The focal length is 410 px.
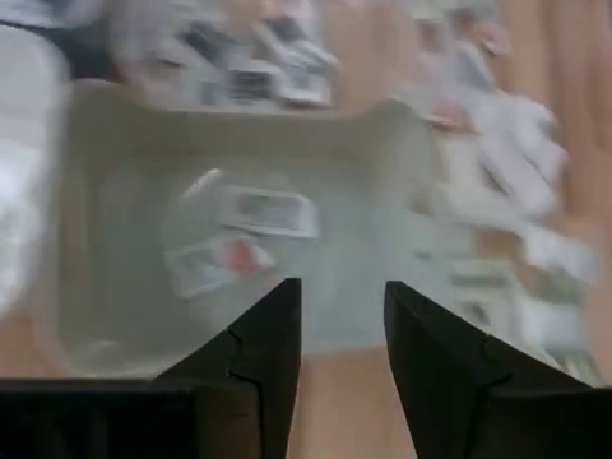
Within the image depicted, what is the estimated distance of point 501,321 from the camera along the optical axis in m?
0.301

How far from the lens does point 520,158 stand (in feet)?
1.136

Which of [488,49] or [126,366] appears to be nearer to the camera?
[126,366]

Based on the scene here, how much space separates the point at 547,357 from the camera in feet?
0.976

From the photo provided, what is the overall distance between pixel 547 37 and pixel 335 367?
0.374 metres

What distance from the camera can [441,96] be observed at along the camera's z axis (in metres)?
0.344

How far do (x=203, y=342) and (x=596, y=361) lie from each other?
0.305 meters

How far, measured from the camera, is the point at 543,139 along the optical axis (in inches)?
14.10

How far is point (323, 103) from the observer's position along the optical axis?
30.6 centimetres

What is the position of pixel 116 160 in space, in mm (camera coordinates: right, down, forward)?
(-119, -44, 261)

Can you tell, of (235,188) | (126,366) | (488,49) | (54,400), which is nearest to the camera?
(54,400)

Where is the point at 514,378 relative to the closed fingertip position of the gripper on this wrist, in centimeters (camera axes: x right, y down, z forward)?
(1.8, 0.1, -5.0)

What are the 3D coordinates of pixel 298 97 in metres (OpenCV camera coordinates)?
(-0.005, -0.094, 0.295)

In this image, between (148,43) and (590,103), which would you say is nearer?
(148,43)

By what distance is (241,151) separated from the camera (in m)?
0.284

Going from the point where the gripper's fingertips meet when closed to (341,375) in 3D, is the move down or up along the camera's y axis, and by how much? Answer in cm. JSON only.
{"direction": "down", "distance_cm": 7.6}

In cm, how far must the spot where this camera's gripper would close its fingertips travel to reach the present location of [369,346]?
18.1

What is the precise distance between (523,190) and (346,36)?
19.3cm

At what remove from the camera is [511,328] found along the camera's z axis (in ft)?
0.989

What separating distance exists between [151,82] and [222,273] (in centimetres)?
13.6

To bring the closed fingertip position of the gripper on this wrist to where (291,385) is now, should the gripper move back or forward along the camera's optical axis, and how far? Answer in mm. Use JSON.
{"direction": "back", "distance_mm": 25}

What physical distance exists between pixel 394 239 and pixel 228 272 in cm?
12.2

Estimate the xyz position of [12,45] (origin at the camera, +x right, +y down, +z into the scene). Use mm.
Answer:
(-139, -87, 196)

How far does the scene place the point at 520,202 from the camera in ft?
1.090

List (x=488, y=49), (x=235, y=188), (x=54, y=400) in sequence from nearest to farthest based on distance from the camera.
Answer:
(x=54, y=400)
(x=235, y=188)
(x=488, y=49)

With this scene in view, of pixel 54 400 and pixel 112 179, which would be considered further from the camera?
pixel 112 179

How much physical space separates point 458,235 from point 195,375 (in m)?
0.286
